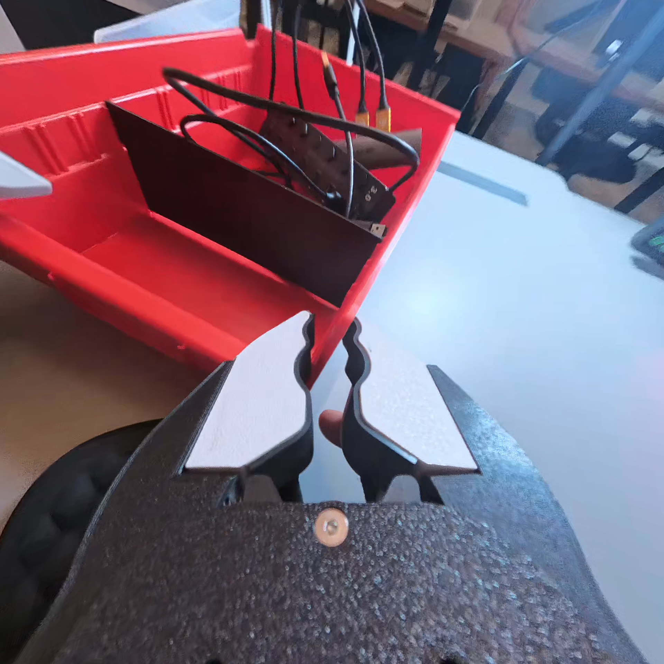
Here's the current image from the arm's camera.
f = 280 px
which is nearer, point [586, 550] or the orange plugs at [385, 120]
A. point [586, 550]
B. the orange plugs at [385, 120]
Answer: A
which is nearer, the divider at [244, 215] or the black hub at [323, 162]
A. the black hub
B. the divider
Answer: B
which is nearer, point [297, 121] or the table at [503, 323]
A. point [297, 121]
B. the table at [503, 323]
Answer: A
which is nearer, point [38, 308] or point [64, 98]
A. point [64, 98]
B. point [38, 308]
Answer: A
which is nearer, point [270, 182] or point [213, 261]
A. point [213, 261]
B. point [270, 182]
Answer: B
